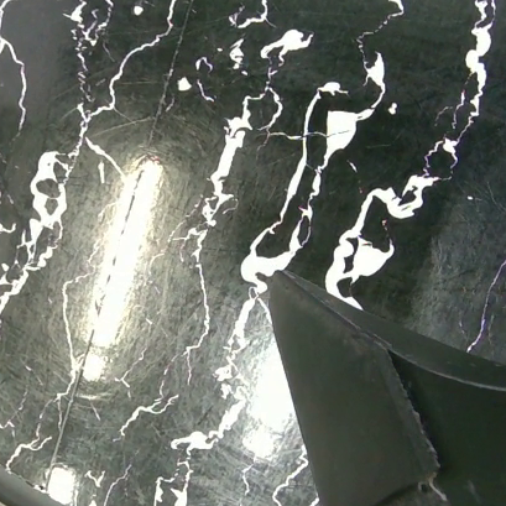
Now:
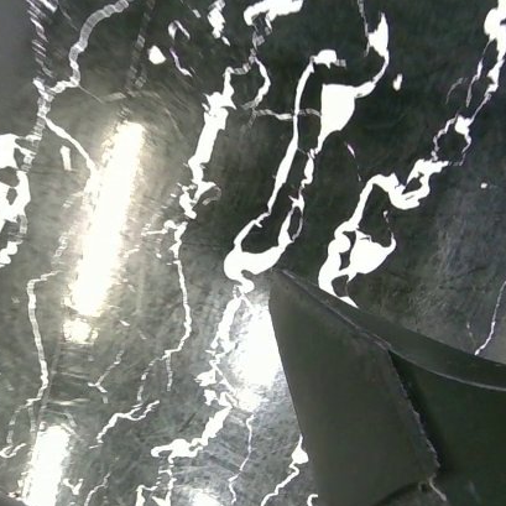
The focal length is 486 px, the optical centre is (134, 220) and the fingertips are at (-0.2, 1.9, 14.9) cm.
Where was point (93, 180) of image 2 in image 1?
[126, 192]
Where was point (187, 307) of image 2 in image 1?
[206, 306]
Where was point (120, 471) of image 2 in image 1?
[140, 464]
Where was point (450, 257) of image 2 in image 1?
[442, 262]
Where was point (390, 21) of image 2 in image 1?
[385, 58]
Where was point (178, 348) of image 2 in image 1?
[198, 344]
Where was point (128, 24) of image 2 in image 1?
[159, 57]
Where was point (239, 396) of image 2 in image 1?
[253, 390]
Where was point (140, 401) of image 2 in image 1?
[161, 395]
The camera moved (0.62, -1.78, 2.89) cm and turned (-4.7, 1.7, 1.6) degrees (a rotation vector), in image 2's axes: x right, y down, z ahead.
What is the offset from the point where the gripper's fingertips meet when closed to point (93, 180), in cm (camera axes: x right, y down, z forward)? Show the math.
Match in image 1: (126, 192)
Lens distortion: small
Without the rotation = (126, 192) rotated by (4.7, -1.7, -1.6) degrees = (110, 152)
Disparity in y = 152 - 180 = -28 px
Pixels from centre = 152 - 220 = -68 px
Depth = (focal length * move down - pixels from centre * move ahead) / disparity = (486 * (-1.78) - (-68) * 2.89) / (-28) = (-865.08 - (-196.52)) / (-28) = -668.56 / (-28) = 23.9 cm
Right of the camera = (x - centre x) * depth / focal length = (93 - 134) * 23.9 / 486 = -2.0 cm
Down from the camera = (y - centre y) * depth / focal length = (180 - 220) * 23.9 / 486 = -2.0 cm
From the fingertips = (right, down, depth) - fingertips = (-2.0, -2.0, 23.9) - (-0.2, 1.9, 14.9) = (-1.8, -3.9, 9.0) cm
Would closing now pinch that exact spot? no
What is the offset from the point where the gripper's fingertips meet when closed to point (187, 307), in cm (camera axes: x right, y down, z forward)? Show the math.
Match in image 1: (206, 306)
Lens distortion: small
Without the rotation = (206, 306) rotated by (4.7, -1.7, -1.6) degrees = (192, 263)
Disparity in y = 263 - 307 = -44 px
Pixels from centre = 263 - 220 = 43 px
Depth = (focal length * move down - pixels from centre * move ahead) / disparity = (486 * (-1.78) - 43 * 2.89) / (-44) = (-865.08 - 124.27) / (-44) = -989.35 / (-44) = 22.5 cm
Right of the camera = (x - centre x) * depth / focal length = (187 - 134) * 22.5 / 486 = 2.5 cm
Down from the camera = (y - centre y) * depth / focal length = (307 - 220) * 22.5 / 486 = 4.0 cm
From the fingertips = (right, down, depth) - fingertips = (2.5, 4.0, 22.5) - (-0.2, 1.9, 14.9) = (2.7, 2.1, 7.6) cm
Would closing now pinch that exact spot? no
